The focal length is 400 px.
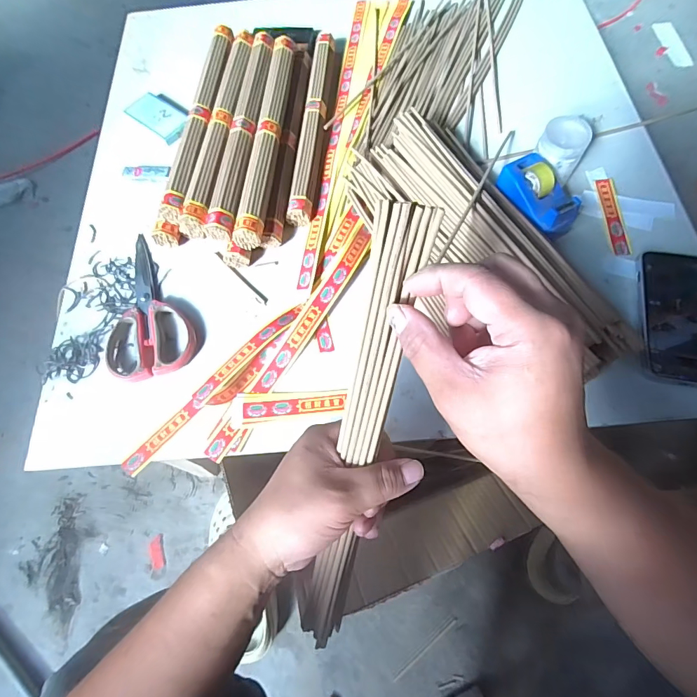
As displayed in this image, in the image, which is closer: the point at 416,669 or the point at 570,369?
the point at 570,369

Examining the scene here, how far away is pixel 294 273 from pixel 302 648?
0.663 meters

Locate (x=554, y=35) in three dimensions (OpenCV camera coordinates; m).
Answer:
(0.327, -0.498, 0.641)

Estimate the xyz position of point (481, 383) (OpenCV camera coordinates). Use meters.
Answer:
(0.069, 0.018, 0.208)

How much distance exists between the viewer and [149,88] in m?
0.644

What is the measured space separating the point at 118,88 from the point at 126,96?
0.027 meters

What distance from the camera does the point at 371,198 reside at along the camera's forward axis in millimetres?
526

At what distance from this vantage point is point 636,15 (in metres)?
1.298

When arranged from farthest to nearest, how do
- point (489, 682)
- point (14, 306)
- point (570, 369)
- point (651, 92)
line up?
point (651, 92), point (14, 306), point (489, 682), point (570, 369)

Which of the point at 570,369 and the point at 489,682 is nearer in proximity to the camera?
the point at 570,369

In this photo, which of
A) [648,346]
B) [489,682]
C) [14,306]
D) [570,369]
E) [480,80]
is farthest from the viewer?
[14,306]

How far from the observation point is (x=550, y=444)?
20.4cm

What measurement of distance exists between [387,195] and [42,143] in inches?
56.53

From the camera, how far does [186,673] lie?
24.6 cm

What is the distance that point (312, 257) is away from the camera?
0.496 meters

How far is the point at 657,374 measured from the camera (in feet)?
1.373

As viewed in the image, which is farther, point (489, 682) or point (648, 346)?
point (489, 682)

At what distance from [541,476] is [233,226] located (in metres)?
0.418

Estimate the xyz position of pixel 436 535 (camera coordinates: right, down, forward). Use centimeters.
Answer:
(11.7, 24.9, 53.7)

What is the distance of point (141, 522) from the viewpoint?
81.2 centimetres

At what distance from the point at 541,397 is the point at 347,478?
13.7 cm

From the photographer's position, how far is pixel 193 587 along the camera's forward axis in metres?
0.258

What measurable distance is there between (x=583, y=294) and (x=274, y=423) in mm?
353
